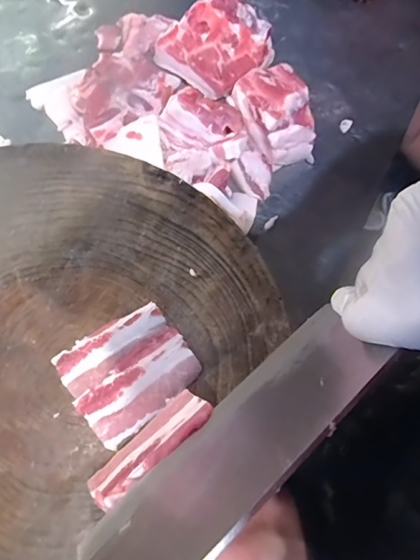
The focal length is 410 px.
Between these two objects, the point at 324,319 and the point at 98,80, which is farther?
the point at 98,80

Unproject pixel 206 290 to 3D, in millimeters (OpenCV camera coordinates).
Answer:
(-4, 11, 358)

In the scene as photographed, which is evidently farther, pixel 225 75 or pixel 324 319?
pixel 225 75

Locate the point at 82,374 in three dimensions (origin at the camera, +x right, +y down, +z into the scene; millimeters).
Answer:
(-99, 74, 308)

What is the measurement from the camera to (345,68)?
2.060ft

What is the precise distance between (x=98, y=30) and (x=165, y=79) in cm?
14.4

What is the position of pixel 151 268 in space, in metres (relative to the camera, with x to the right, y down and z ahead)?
(-0.052, -0.009, 0.360)

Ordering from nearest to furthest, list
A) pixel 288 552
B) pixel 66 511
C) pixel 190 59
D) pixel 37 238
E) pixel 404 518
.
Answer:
pixel 404 518 → pixel 288 552 → pixel 66 511 → pixel 37 238 → pixel 190 59

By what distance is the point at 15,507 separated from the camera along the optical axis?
0.882ft

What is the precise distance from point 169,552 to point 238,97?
520 mm

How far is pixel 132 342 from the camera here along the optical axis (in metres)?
0.325

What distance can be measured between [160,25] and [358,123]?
11.98 inches

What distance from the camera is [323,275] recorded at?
1.654 feet

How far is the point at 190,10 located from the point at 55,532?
2.035ft

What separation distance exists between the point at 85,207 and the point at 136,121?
0.568 feet

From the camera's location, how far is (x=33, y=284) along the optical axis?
0.337m

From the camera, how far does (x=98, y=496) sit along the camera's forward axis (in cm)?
24.7

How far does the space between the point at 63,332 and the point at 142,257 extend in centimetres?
9.4

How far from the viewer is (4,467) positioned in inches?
10.92

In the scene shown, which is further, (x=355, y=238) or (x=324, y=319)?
(x=355, y=238)

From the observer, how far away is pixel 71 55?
0.581m

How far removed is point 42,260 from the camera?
346 millimetres

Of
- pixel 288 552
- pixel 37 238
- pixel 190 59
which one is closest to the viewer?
pixel 288 552
